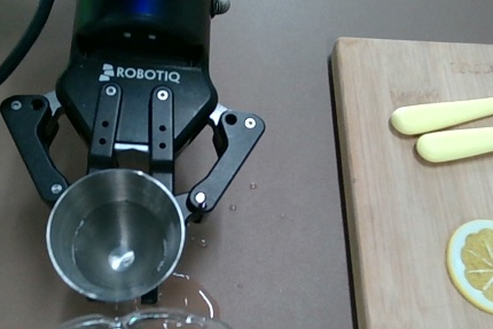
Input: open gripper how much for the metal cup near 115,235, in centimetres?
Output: 4.5
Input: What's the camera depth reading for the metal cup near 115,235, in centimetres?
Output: 15.6
